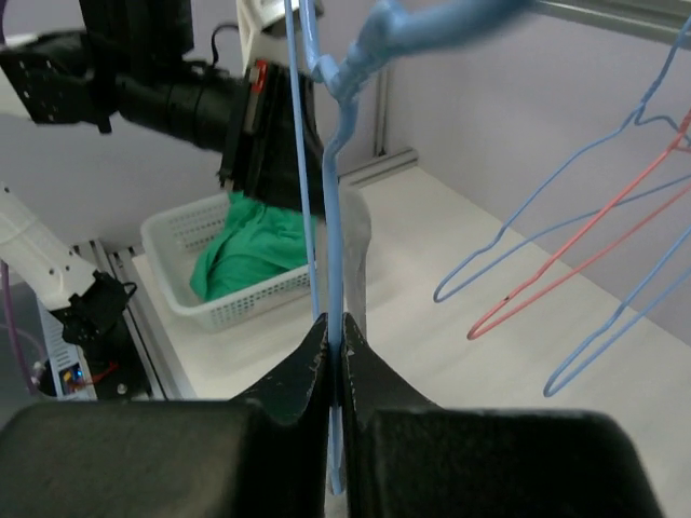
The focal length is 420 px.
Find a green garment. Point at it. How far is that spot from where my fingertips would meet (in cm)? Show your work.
Where the fingertips would meet: pixel (334, 320), depth ~ 14.9 cm
Green garment: pixel (260, 245), depth ~ 67.4 cm
Ahead = object depth - fingertip depth = 67.4 - 14.9 = 52.5 cm
Right of the fingertips ~ -13.1 cm
Down from the fingertips ~ -4.8 cm
Straight-line distance = sqrt(ahead**2 + right**2 + down**2) = sqrt(52.5**2 + (-13.1)**2 + (-4.8)**2) = 54.3 cm
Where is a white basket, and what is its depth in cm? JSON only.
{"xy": [176, 234], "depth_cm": 78.5}
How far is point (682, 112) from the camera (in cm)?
57.4
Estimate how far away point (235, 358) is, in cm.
66.6
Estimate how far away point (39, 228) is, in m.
0.516
